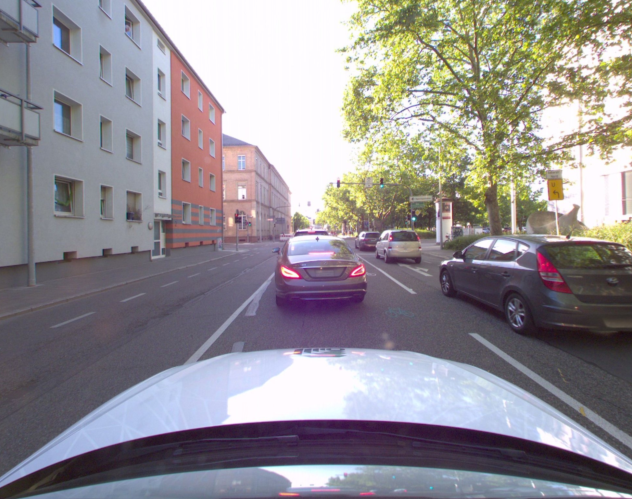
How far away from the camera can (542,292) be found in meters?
4.30

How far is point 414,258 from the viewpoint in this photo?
589 inches

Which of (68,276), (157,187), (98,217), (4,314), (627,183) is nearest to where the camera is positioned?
(4,314)

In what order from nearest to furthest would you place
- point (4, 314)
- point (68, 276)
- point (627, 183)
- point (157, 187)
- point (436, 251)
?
1. point (4, 314)
2. point (68, 276)
3. point (157, 187)
4. point (436, 251)
5. point (627, 183)

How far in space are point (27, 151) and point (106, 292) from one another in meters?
4.70

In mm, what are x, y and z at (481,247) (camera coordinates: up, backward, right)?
(53, -6092, 3178)

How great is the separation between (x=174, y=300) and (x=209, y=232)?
17.6 meters

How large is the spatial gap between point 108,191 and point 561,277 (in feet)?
48.9

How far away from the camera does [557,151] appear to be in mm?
14503

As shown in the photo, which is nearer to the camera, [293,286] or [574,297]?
[574,297]

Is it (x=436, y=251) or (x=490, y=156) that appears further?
(x=436, y=251)

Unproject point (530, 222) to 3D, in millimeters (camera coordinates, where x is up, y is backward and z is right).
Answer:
(1221, -14065, 9570)

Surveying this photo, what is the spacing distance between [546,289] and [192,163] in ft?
69.5

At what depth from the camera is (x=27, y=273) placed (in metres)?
9.40

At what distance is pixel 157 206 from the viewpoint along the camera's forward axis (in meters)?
16.6

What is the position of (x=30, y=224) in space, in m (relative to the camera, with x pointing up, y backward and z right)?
(0.73, -9.00, -8.24)

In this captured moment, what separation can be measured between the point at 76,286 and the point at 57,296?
1.48m

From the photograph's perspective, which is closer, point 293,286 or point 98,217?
point 293,286

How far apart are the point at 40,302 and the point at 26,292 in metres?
1.60

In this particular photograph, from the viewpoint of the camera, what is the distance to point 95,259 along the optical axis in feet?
40.1

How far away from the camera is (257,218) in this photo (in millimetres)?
46716

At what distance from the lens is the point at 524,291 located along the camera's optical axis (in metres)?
4.52

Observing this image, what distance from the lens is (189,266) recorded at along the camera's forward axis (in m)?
14.9
